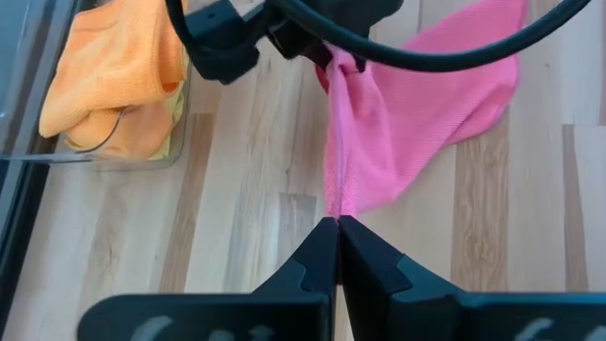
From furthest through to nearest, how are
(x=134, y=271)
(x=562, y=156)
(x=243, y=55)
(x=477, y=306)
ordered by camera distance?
(x=134, y=271)
(x=562, y=156)
(x=243, y=55)
(x=477, y=306)

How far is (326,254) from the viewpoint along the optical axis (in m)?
0.076

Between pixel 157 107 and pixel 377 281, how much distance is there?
1.094 feet

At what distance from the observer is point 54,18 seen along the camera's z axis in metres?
0.426

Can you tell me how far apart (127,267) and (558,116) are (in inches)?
18.49

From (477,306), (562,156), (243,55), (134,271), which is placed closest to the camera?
(477,306)

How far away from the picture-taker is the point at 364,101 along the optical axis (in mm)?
289

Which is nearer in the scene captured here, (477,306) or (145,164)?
(477,306)

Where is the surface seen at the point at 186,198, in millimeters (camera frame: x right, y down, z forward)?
(-132, 31, 361)

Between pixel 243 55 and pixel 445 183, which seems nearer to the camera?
pixel 243 55

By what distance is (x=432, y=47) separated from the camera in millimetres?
320

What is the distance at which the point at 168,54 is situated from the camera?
28.2 centimetres

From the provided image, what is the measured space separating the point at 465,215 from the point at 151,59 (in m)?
0.313

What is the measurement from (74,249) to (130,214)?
83mm

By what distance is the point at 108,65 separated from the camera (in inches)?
11.39

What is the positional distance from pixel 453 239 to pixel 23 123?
50.6 cm

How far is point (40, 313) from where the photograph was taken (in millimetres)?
369

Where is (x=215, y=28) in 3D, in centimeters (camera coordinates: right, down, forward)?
(-5.5, -8.9, 20.2)

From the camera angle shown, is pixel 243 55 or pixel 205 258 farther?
pixel 205 258

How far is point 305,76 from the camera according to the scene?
14.20 inches

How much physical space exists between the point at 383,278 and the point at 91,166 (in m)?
0.439

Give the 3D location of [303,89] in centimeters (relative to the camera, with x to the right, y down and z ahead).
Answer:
(0.1, -9.0, 35.7)

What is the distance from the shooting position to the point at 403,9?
351 mm
